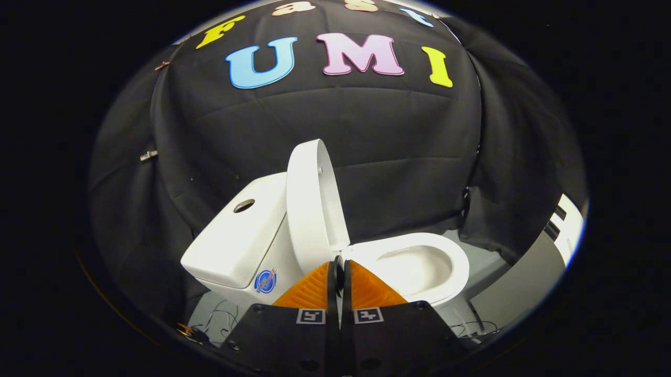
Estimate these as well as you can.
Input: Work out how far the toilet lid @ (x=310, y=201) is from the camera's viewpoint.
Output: 14.4 cm
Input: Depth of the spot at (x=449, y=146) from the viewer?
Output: 75.3 cm
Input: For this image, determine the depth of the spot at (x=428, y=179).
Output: 84.2 cm
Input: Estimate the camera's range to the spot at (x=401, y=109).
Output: 63.1 cm
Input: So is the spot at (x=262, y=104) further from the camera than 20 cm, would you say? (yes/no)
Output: yes
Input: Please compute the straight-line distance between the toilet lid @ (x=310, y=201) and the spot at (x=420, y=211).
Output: 97.4 cm
